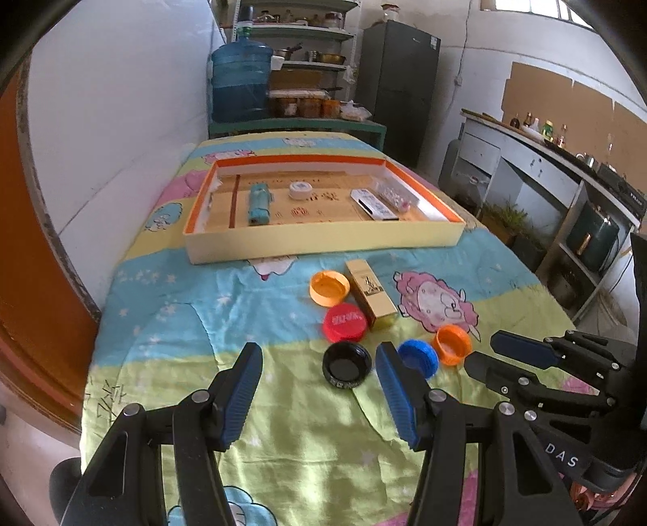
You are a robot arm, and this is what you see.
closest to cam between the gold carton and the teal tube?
the gold carton

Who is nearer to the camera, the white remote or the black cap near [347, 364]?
the black cap

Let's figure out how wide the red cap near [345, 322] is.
3.1 cm

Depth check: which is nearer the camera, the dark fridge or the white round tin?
the white round tin

